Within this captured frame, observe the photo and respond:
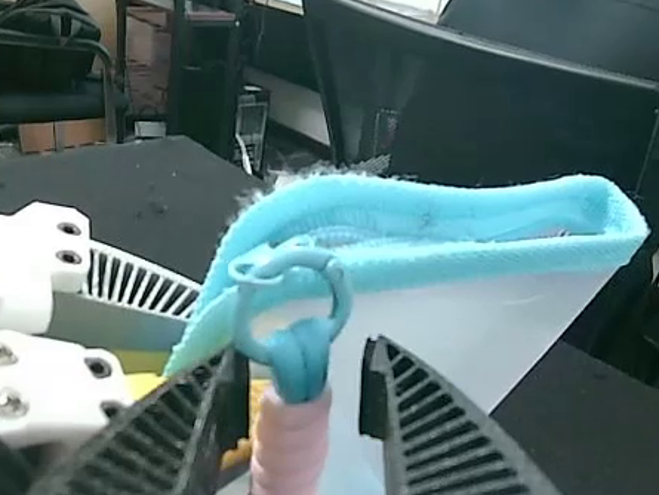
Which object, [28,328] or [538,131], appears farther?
[538,131]

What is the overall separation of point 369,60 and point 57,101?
1.268m

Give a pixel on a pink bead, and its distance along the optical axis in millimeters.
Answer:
[290,454], 136 millimeters

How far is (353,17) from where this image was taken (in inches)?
29.43

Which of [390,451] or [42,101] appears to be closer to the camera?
[390,451]

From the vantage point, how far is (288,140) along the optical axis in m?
2.379

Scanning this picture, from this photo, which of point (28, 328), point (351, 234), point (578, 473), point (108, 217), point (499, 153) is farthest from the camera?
point (499, 153)

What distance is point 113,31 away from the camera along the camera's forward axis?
2.080 metres

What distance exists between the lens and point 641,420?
16.61 inches

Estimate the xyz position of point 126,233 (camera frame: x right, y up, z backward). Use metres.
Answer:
(-0.158, 0.011, -0.517)

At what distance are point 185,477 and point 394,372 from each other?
43 mm

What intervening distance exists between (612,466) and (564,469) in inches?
1.19

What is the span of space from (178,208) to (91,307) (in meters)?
0.428

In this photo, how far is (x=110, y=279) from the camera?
0.517 ft

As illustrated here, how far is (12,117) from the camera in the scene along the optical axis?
5.660 ft

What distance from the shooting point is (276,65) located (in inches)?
87.99

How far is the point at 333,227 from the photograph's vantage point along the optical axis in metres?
0.155

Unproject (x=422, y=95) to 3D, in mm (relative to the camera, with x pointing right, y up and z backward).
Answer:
(100, 164, -727)
